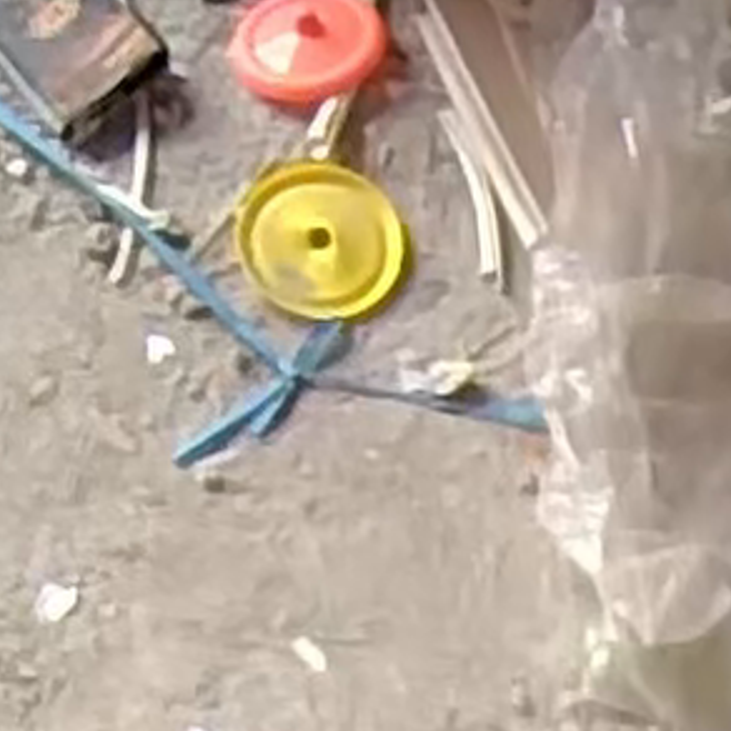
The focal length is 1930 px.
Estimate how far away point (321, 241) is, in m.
0.95
